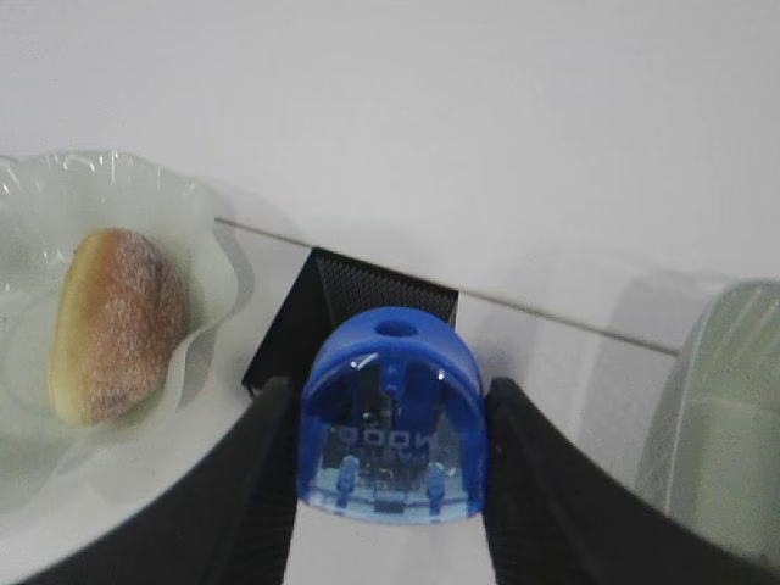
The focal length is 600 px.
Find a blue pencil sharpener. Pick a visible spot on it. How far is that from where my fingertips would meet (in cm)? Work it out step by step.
Where the fingertips would meet: at (386, 394), depth ≈ 12.1 cm
Blue pencil sharpener: at (394, 444), depth ≈ 10.5 cm
Forward = object depth - fingertip depth = 10.5 - 12.1 = -1.6 cm
Right of the fingertips ≈ 0.2 cm
Down from the fingertips ≈ 0.5 cm
Distance = √(forward² + right² + down²) = √((-1.6)² + 0.2² + 0.5²) = 1.7 cm
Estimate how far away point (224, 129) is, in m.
0.475
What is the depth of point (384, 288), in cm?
28.2
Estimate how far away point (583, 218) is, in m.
0.416
